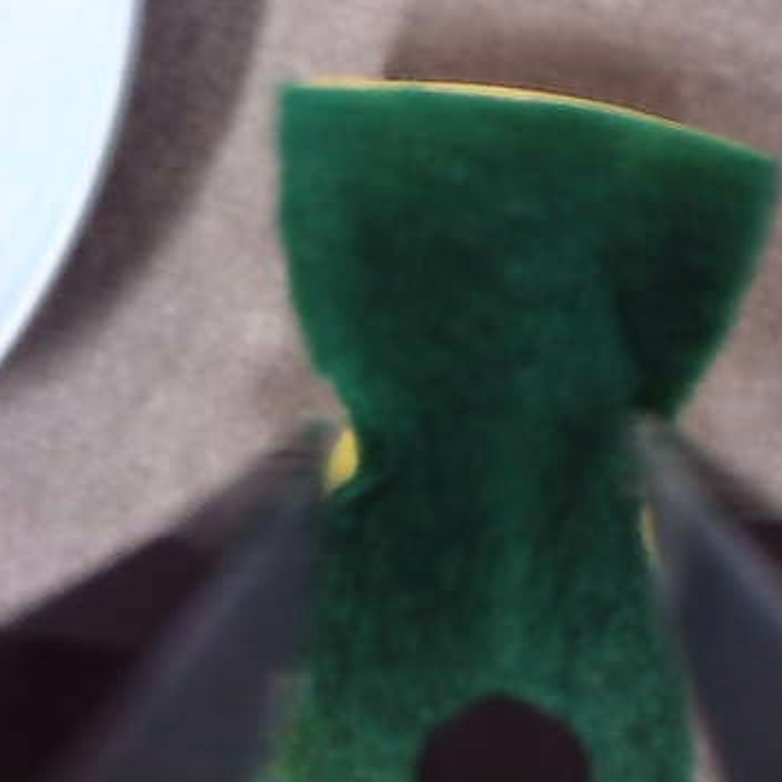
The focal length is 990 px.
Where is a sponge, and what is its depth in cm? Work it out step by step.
Position in the image: (520, 265)
Endpoints: (522, 700), (530, 92)
Span in the image = √((530 - 522)² + (700 - 92)²) = 608 px
Real span ≈ 7.8 cm
Depth = focal length × real span / span in the image = 990 × 7.8 / 608 = 12.7 cm
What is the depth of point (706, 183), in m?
0.130
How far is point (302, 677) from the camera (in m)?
0.132
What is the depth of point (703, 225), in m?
0.131
